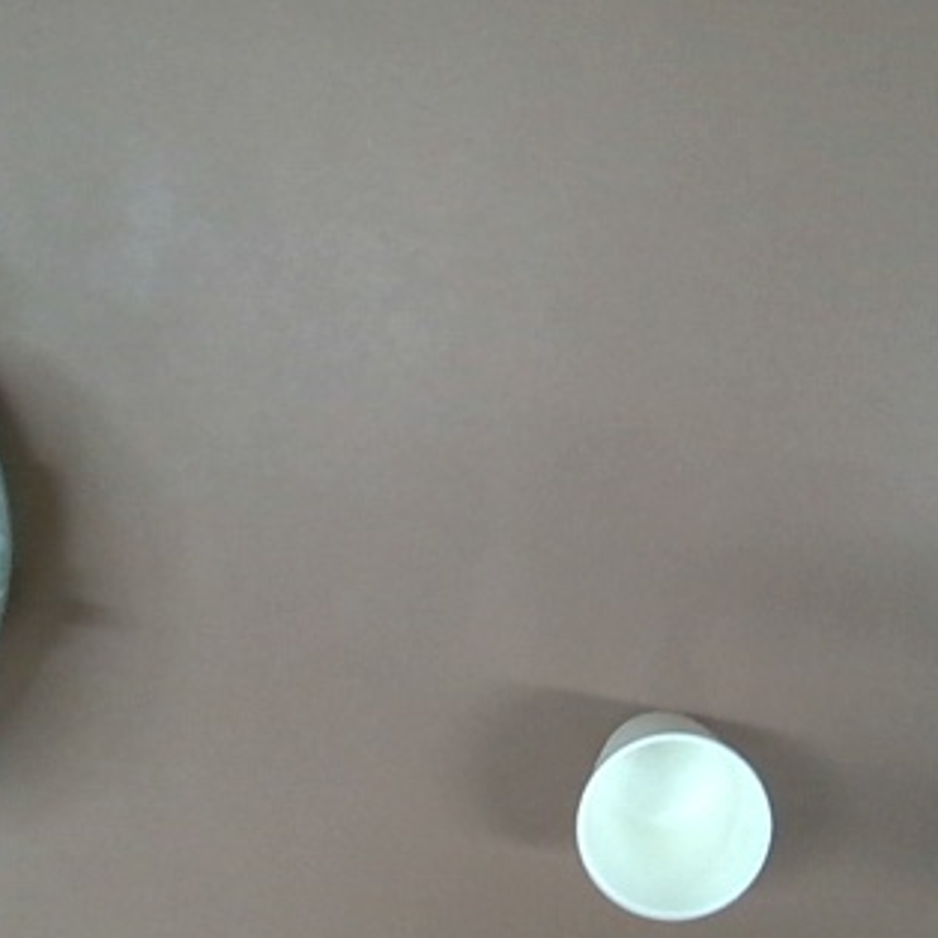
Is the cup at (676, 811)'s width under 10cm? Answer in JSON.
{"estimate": true}
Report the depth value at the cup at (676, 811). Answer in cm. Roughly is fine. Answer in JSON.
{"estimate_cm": 49}
